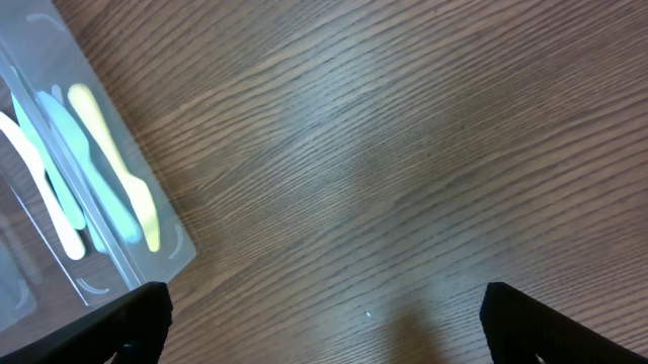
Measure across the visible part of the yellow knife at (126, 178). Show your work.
Actual size: about 16.6 cm
Endpoints: (76, 84), (159, 238)
Size in pixels = sqrt((159 - 76)^2 + (238 - 84)^2) = 175 px
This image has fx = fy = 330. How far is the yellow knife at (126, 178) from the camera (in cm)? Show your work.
Depth = focal length * actual size / size in pixels = 330 * 16.6 / 175 = 31.3 cm
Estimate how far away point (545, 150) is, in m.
0.263
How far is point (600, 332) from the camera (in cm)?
28.0
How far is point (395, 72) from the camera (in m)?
0.271
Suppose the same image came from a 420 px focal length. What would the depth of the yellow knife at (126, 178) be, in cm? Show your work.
Depth = focal length * actual size / size in pixels = 420 * 16.6 / 175 = 39.8 cm
